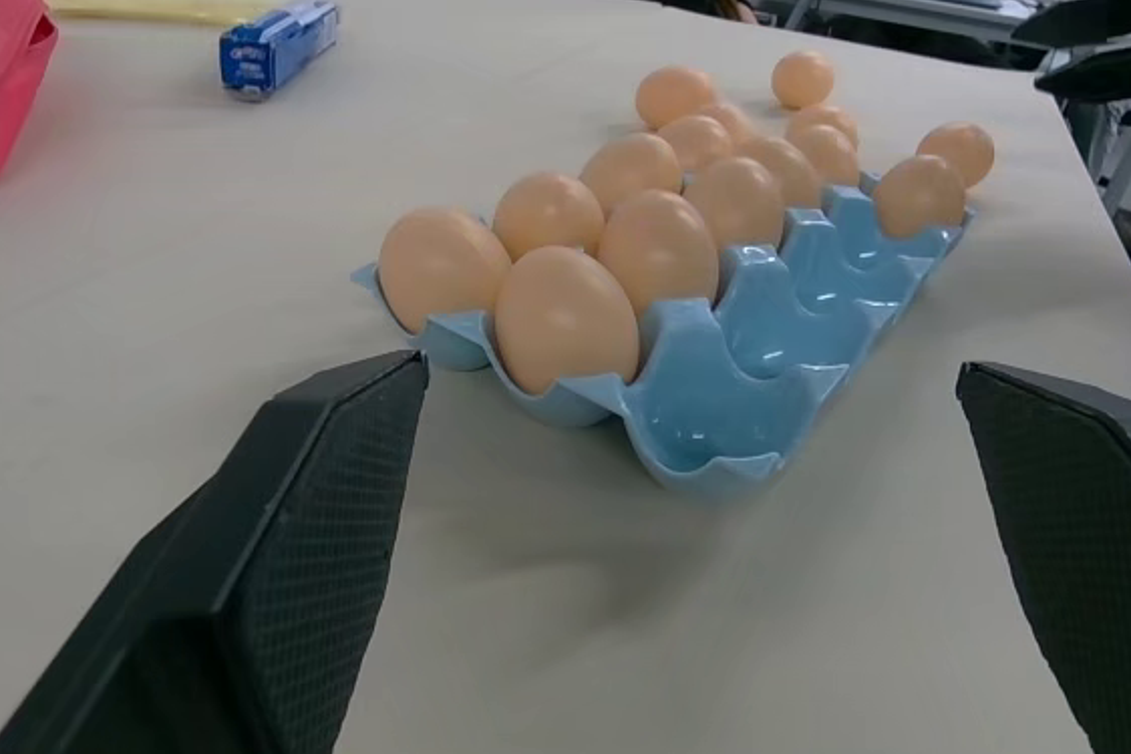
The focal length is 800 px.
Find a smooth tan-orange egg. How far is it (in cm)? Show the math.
Location: (918, 194)
Edges: (910, 160), (927, 228)
Span in pixels = sqrt((927 - 910)^2 + (228 - 160)^2) = 70 px
True span: about 3.0 cm
Depth = focal length * true span / span in pixels = 800 * 3.0 / 70 = 34.3 cm
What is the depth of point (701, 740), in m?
0.150
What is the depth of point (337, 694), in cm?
7.4
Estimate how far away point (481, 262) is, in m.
0.219
